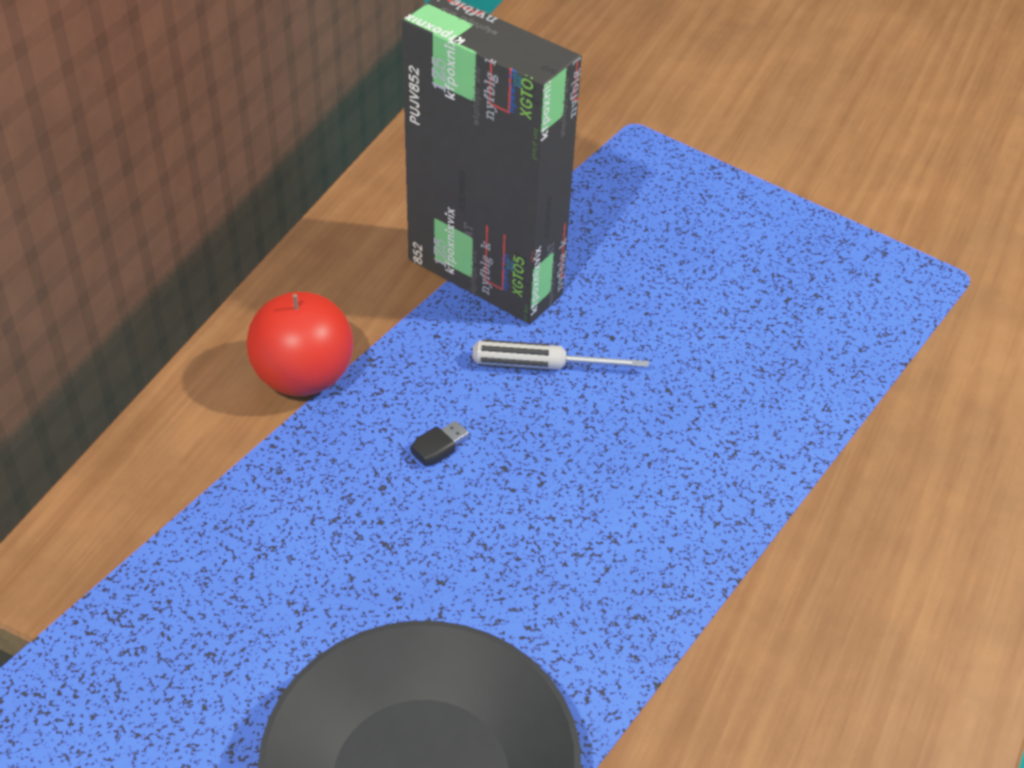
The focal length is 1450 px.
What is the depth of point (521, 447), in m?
0.826
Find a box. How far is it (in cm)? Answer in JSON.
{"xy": [488, 154], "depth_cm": 82.3}
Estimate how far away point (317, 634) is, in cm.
73.6
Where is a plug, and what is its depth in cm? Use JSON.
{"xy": [438, 443], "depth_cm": 81.3}
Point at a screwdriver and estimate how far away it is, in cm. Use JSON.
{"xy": [534, 356], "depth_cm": 85.8}
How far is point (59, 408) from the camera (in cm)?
126.9
